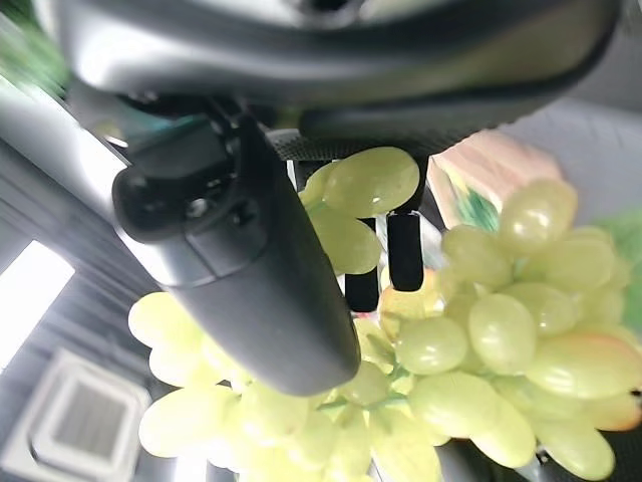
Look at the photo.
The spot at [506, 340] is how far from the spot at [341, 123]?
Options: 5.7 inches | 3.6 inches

3.6 inches

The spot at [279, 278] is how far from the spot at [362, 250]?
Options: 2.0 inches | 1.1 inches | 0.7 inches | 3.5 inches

2.0 inches

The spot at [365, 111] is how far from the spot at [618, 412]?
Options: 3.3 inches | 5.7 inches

5.7 inches

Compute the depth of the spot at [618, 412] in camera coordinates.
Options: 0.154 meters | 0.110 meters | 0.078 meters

0.110 meters

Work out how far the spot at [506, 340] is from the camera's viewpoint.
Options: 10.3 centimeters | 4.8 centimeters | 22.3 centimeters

10.3 centimeters

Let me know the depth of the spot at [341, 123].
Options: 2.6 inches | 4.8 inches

2.6 inches

